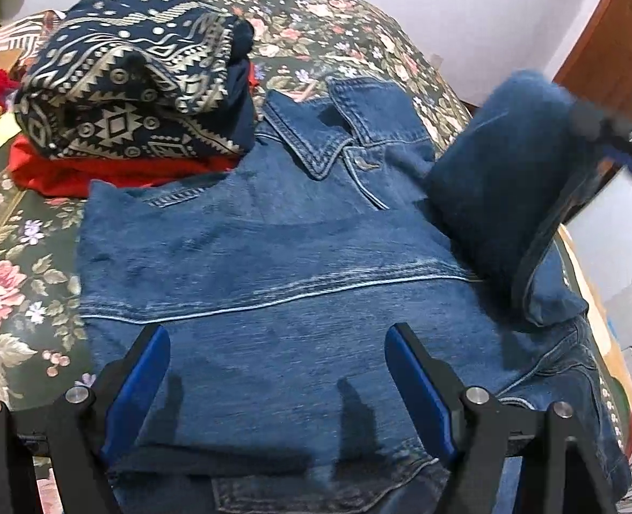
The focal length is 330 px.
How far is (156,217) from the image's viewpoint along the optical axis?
207mm

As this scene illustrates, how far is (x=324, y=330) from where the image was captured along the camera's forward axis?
0.18 metres

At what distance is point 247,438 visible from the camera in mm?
140

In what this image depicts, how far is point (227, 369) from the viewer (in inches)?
6.40

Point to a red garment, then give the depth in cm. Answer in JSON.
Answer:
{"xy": [105, 169], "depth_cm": 23.1}

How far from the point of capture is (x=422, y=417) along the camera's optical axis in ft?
0.27

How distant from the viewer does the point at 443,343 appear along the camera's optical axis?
18.1 cm

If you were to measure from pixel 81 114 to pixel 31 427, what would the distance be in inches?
8.97

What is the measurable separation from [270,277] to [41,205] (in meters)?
0.21

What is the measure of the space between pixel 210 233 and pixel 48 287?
0.13 meters

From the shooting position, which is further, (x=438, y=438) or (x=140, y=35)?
(x=140, y=35)

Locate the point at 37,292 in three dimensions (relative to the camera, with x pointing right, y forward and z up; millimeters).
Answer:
(-186, 163, -28)

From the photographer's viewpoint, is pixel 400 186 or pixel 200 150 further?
pixel 400 186

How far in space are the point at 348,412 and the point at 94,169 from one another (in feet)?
0.87

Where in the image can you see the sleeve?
(508, 175)

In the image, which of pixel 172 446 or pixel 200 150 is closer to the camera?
pixel 172 446

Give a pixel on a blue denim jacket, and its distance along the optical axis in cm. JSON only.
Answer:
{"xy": [277, 272], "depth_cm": 20.1}

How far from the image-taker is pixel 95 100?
0.552 ft

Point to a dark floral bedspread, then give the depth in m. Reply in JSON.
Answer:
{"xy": [8, 282], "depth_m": 0.153}

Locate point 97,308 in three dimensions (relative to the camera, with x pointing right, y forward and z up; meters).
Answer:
(-0.130, 0.165, -0.033)

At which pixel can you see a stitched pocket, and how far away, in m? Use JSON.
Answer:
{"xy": [320, 492], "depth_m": 0.115}

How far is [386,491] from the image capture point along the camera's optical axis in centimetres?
10.8
